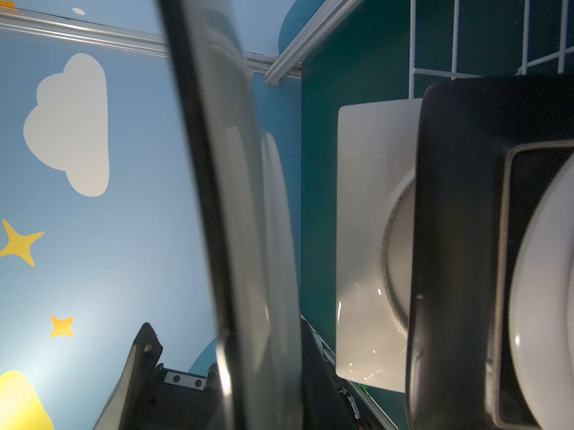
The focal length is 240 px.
I'd like to know which is nearer the camera: the surface at column 9, row 244 or the surface at column 457, row 202.
Answer:
The surface at column 457, row 202.
I'd like to know which is nearer the camera: the surface at column 87, row 325 or the surface at column 479, row 402.
Answer:
The surface at column 479, row 402.
I'd like to know which is nearer the camera: the surface at column 177, row 343 or the surface at column 504, row 282.
Answer:
The surface at column 504, row 282.
Compute the depth of the surface at column 3, row 293 in camera coordinates.
Answer:
About 53.4cm.
Estimate, in the real 3D scene, the distance from the surface at column 177, row 343 to the surface at column 479, row 402.
Answer:
About 75.1cm.
